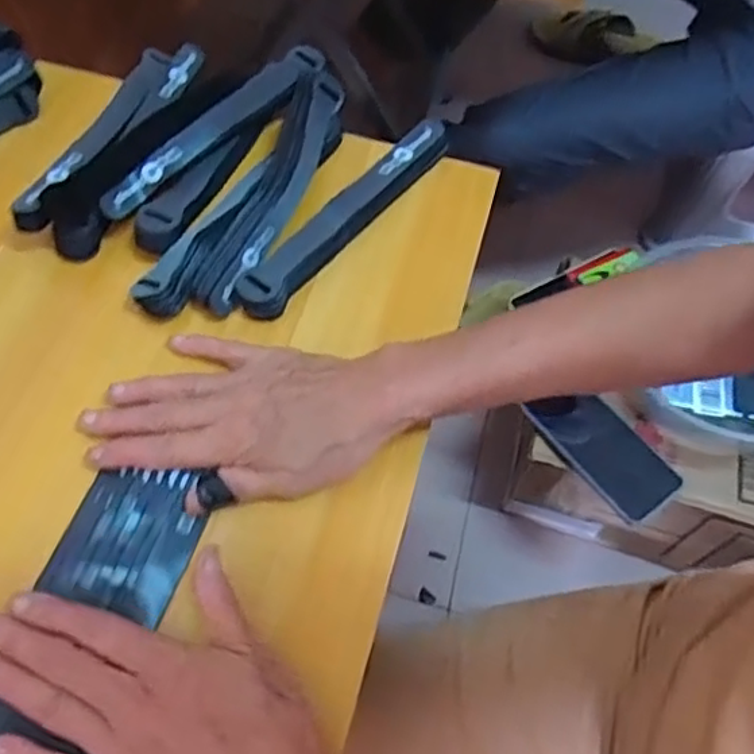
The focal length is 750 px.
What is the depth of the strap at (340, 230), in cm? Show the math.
Opposite edges: (245, 313), (442, 121)
True size ≈ 18.3 cm
Size in pixels = √((442 - 245)² + (313 - 121)²) = 275 px
Distance from the camera = focal length · true size / size in pixels = 750 · 18.3 / 275 = 49.9 cm
